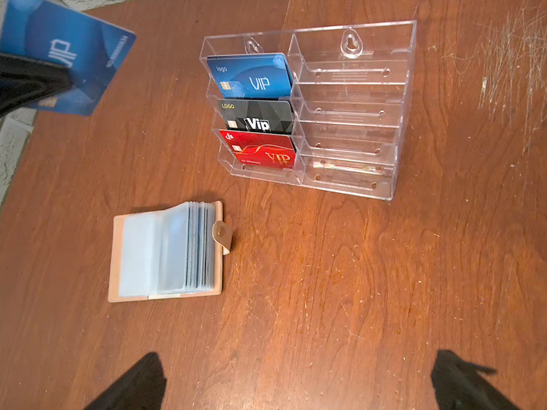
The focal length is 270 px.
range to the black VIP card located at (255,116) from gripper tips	24 cm
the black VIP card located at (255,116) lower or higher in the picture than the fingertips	higher
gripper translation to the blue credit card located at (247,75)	left by 6 cm; up by 8 cm; forward by 24 cm
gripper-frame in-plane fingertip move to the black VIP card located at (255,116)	left by 5 cm; up by 4 cm
